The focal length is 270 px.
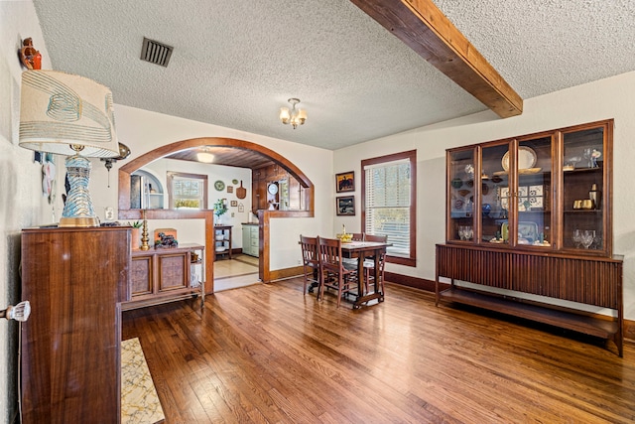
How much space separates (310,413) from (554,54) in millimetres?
3341

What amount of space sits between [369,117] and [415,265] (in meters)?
2.39

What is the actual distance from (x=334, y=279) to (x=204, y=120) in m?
3.09

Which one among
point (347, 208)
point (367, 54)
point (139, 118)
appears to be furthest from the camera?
point (347, 208)

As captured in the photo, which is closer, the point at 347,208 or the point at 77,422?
the point at 77,422

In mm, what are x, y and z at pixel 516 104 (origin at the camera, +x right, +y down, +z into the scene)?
(2200, -1185, 3023)

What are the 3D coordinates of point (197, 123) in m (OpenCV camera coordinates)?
(-1.76, -1.30, 4.03)

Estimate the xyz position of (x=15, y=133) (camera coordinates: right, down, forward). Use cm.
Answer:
(-158, -41, 143)

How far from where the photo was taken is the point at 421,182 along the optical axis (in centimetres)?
430

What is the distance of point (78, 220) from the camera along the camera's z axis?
4.66 feet

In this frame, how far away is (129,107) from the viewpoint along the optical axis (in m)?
3.50

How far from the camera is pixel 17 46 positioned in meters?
1.43

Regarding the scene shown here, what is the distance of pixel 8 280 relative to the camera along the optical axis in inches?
50.6

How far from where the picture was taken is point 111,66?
8.27ft

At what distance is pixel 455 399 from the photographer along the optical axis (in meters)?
1.79

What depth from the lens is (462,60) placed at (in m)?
2.04

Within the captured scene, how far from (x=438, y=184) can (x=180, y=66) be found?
358 centimetres

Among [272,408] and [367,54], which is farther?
[367,54]

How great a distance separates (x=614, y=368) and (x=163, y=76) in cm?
466

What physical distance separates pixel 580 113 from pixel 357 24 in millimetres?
2655

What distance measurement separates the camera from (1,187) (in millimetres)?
1203

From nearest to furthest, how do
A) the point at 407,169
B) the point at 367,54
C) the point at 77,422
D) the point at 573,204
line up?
the point at 77,422 < the point at 367,54 < the point at 573,204 < the point at 407,169

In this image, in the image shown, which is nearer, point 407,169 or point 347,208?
point 407,169
